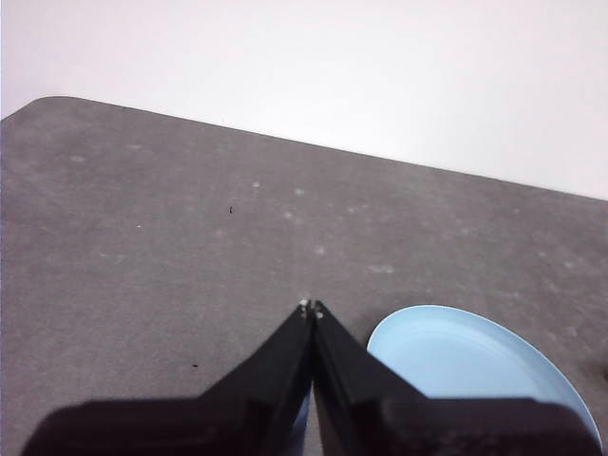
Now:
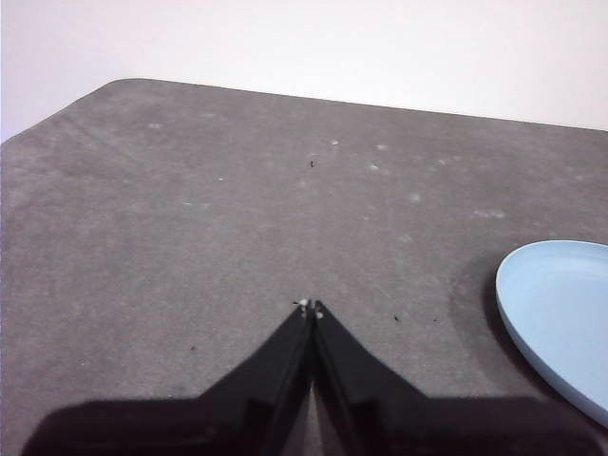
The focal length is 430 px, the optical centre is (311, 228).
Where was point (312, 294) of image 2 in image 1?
[212, 356]
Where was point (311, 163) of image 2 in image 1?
[230, 209]
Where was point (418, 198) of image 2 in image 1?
[323, 250]
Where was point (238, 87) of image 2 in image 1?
[168, 113]
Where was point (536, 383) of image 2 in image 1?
hidden
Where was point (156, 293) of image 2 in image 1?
[65, 357]
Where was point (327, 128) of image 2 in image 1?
[250, 168]
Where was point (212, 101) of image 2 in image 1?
[140, 129]
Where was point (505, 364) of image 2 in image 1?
hidden
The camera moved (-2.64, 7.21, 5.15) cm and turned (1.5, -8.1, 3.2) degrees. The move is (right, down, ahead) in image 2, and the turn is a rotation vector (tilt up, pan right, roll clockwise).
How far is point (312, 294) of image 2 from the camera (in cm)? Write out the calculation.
In image 1: (212, 356)
Lens distortion: small
With the camera's turn undone = (212, 356) rotated by (-1.5, 8.1, -3.2) degrees = (281, 369)
Disparity in y = 369 - 294 = 75 px
Pixels from centre = 369 - 228 = 141 px
Depth = (focal length * move down - pixels from centre * move ahead) / disparity = (430 * 7.21 - 141 * 5.15) / 75 = (3100.3 - 726.15) / 75 = 2374.15 / 75 = 31.7 cm
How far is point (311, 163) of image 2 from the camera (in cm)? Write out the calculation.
In image 1: (230, 209)
Lens distortion: small
With the camera's turn undone = (230, 209) rotated by (-1.5, 8.1, -3.2) degrees = (291, 223)
Disparity in y = 223 - 163 = 60 px
Pixels from centre = 223 - 228 = -5 px
Depth = (focal length * move down - pixels from centre * move ahead) / disparity = (430 * 7.21 - (-5) * 5.15) / 60 = (3100.3 - (-25.75)) / 60 = 3126.05 / 60 = 52.1 cm
